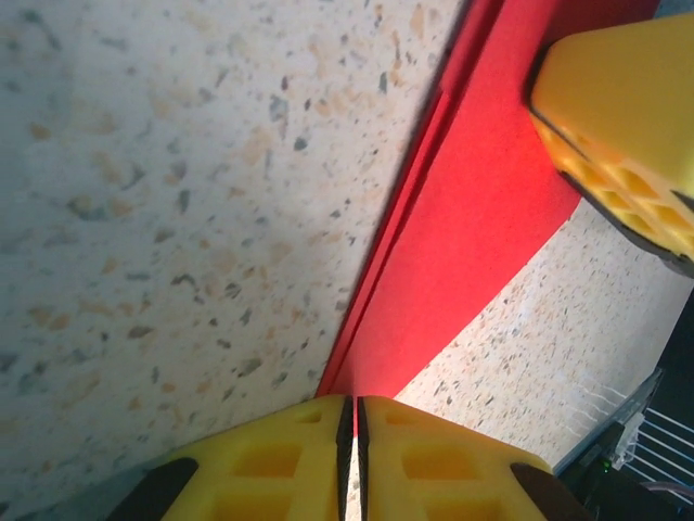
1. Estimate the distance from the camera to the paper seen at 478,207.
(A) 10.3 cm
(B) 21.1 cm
A
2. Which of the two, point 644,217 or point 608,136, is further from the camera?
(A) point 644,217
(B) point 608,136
A
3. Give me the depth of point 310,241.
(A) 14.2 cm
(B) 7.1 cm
B
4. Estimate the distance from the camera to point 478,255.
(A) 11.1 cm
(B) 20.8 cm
A
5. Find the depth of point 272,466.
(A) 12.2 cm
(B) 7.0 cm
B
